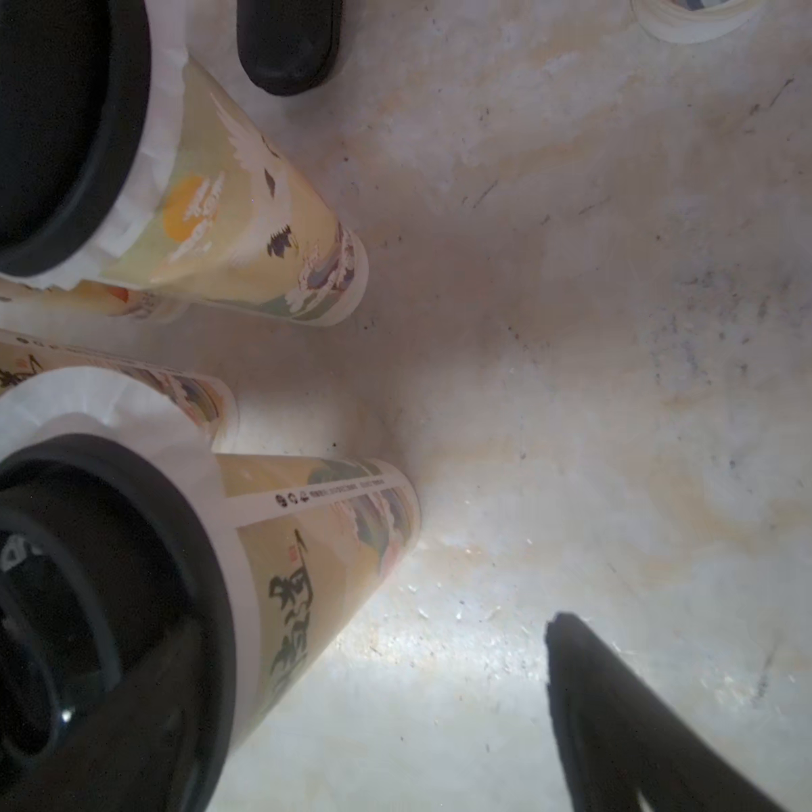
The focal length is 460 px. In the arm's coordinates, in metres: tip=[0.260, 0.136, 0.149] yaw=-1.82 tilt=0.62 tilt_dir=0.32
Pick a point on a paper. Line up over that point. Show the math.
Paper: pixel (83, 414)
Spot straight below the gripper: (478, 519)
Gap right in the image ≈ -0.064 m
Gap up in the image ≈ 0.047 m
Image right, in the arm's axes = (cos(yaw), sin(yaw)) = (cos(-1.82), sin(-1.82)) = (-0.247, -0.969)
Image up, in the arm's axes = (-sin(yaw), cos(yaw)) = (0.969, -0.247)
Move = gap right · image right + gap up · image up = -0.064 · (-0.247, -0.969) + 0.047 · (0.969, -0.247) = (0.061, 0.050) m
Goal = tip + move = (0.260, 0.136) + (0.061, 0.050) = (0.321, 0.186) m
Distance to move = √(0.061² + 0.050²) = 0.079 m
Lined up already (within 0.02 m)? 0.079 ≥ 0.02, so no
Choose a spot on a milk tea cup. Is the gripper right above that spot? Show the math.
Milk tea cup: pixel (323, 576)
Spot straight below the gripper: (478, 519)
Gap right in the image ≈ -0.026 m
Gap up in the image ≈ 0.005 m (measured parallel to the ground, though from here the point appears below the landing spot)
Image right, in the arm's axes = (cos(yaw), sin(yaw)) = (cos(-1.82), sin(-1.82)) = (-0.247, -0.969)
Image up, in the arm's axes = (-sin(yaw), cos(yaw)) = (0.969, -0.247)
Move = gap right · image right + gap up · image up = -0.026 · (-0.247, -0.969) + 0.005 · (0.969, -0.247) = (0.011, 0.024) m
Goal = tip + move = (0.260, 0.136) + (0.011, 0.024) = (0.271, 0.160) m
Distance to move = √(0.011² + 0.024²) = 0.026 m
Lined up (within 0.02 m)? 0.026 ≥ 0.02, so no
